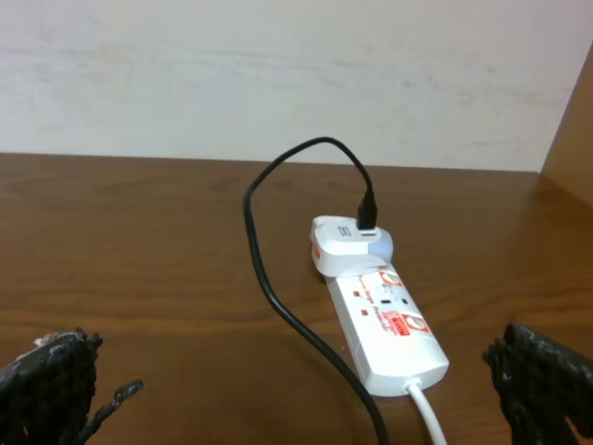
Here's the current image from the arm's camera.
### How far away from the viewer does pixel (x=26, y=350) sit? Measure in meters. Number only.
0.283

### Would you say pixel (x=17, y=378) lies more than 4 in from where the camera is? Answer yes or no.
No

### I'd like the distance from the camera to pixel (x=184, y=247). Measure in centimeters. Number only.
41.2

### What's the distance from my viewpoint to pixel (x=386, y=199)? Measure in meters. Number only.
0.558

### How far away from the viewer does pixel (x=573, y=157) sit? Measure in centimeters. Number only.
64.9

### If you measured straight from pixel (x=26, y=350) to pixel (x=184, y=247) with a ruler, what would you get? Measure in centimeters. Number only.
16.6

